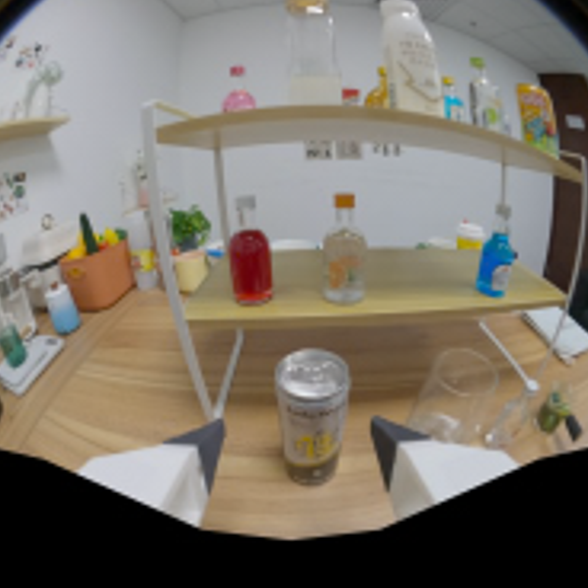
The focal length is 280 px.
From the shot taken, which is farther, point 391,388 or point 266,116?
point 391,388

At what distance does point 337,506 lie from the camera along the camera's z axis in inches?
8.28

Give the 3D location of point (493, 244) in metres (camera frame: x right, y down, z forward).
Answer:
(0.208, -0.051, 0.233)

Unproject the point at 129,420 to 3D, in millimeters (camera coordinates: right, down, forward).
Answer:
(-224, 174, 305)

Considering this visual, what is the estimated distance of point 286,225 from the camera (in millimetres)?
2045

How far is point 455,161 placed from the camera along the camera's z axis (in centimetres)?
175.6

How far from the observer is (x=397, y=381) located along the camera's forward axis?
0.367m

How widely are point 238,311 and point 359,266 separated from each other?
117mm

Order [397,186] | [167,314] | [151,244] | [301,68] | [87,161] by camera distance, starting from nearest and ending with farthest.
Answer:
[301,68]
[167,314]
[151,244]
[87,161]
[397,186]

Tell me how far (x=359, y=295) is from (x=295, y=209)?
6.062 feet

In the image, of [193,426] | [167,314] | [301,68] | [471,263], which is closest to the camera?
[301,68]

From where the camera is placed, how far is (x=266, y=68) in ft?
4.966

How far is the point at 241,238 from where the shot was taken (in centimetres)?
23.8

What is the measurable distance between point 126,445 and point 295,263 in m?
0.330

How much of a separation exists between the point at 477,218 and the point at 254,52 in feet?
7.356

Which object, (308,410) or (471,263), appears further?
(471,263)

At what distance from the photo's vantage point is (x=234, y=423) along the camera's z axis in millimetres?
317

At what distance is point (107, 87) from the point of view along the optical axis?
2.538 feet

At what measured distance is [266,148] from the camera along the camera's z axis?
5.888ft

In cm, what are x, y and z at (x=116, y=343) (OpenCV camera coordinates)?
(-35.4, 10.1, 47.2)

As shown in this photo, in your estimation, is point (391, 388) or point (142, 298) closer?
point (391, 388)

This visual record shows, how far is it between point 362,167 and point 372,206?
0.299 metres

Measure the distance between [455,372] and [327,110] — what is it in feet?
0.805
